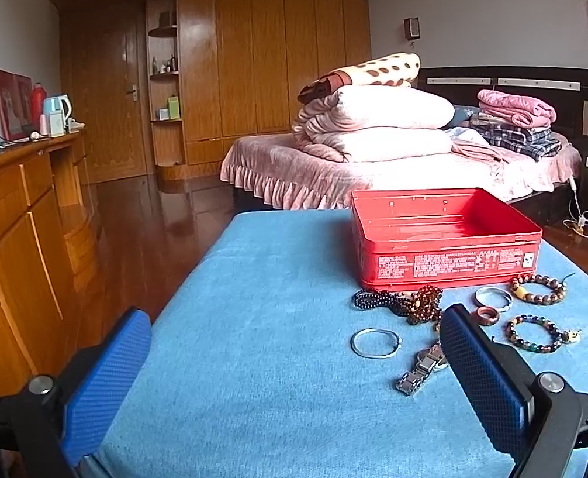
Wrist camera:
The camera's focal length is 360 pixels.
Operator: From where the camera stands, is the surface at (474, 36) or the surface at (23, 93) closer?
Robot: surface at (23, 93)
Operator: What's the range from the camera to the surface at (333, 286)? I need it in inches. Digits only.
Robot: 17.7
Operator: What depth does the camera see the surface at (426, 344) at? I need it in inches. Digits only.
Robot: 12.9
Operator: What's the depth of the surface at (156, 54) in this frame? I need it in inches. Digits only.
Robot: 124.9
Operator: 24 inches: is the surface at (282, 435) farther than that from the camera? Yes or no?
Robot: no
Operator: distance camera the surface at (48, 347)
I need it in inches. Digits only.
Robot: 33.4
